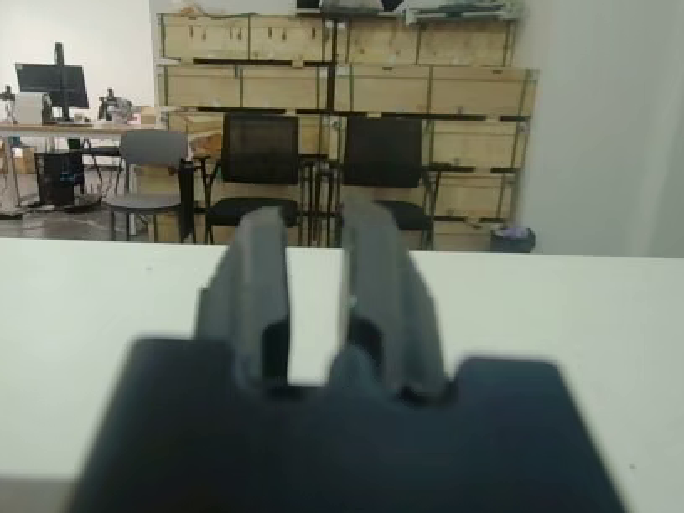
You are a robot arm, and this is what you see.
In this picture, how far from the camera is the spot at pixel (470, 34) (centimeters)? Roughly is fine. 263
Let me know whether the spot at pixel (585, 74) is farther from the camera than 580cm. No.
Along the viewing direction, how far away is the spot at pixel (235, 86) (centimeters)? Roughly is fine. 259
What's the range from the camera to the spot at pixel (300, 138) (centimeters)? Roughly is fine. 265
Given 500cm, is the spot at pixel (597, 109) nearer the camera than that? Yes.
What is the distance between the camera and the spot at pixel (651, 155) (centimeters)? Roughly is fine. 259
Does the gap between the lens and the spot at pixel (71, 89) exceed 190cm? Yes.
